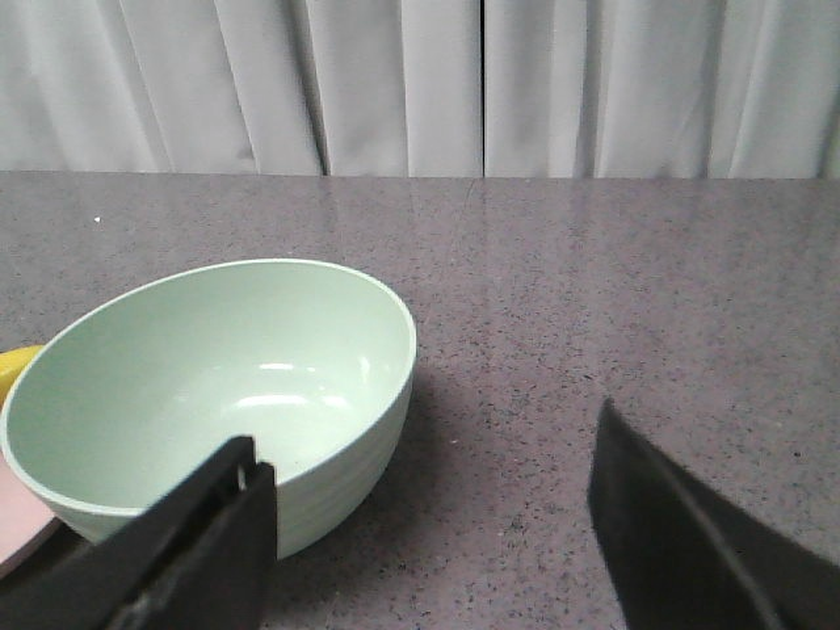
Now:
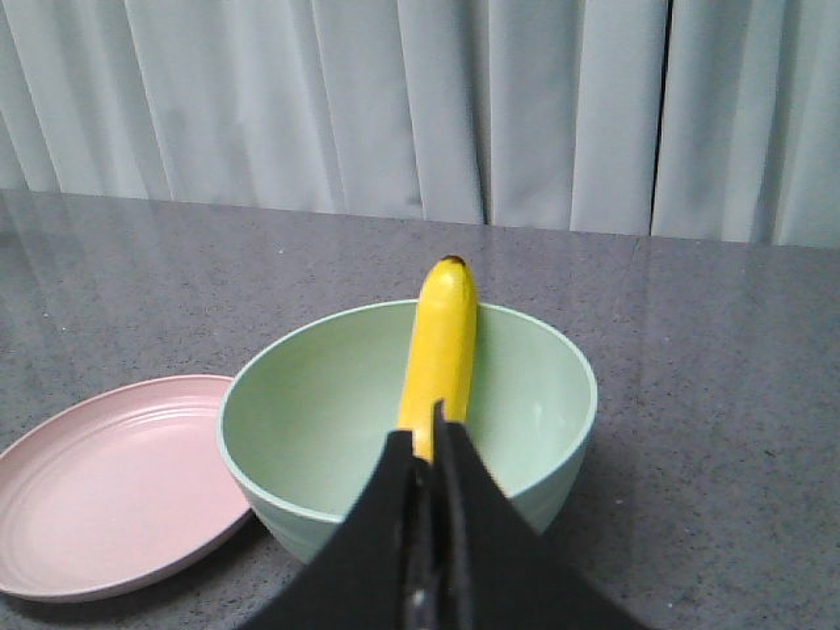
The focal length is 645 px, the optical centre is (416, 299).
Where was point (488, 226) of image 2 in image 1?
[327, 177]
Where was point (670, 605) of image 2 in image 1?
[500, 535]
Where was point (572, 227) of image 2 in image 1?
[411, 173]
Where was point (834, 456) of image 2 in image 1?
[643, 372]
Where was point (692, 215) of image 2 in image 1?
[520, 155]
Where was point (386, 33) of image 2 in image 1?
out of view
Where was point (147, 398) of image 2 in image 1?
out of view
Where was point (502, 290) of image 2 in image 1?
[341, 243]
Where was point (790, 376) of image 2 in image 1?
[607, 302]
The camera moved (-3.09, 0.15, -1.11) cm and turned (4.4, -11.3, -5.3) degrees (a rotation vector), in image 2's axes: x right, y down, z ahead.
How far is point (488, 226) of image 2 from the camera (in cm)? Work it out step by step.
Match in image 1: (327, 177)
Lens distortion: small
With the camera's turn undone = (327, 177) rotated by (-4.4, 11.3, 5.3) degrees = (464, 227)
Shift in x = 464 − 488 = -24 px
Pixels from centre = 464 − 416 = 48 px
Depth = (focal length × move right − pixels from centre × move ahead) / shift = (645 × (-3.09) − 48 × (-1.11)) / (-24) = (-1993.05 − (-53.28)) / (-24) = -1939.77 / (-24) = 80.8 cm
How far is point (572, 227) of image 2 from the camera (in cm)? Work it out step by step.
Match in image 1: (411, 173)
Lens distortion: small
With the camera's turn undone = (411, 173) rotated by (-4.4, 11.3, 5.3) degrees = (548, 228)
Shift in x = 548 − 572 = -24 px
Pixels from centre = 548 − 416 = 132 px
Depth = (focal length × move right − pixels from centre × move ahead) / shift = (645 × (-3.09) − 132 × (-1.11)) / (-24) = (-1993.05 − (-146.52)) / (-24) = -1846.53 / (-24) = 76.9 cm
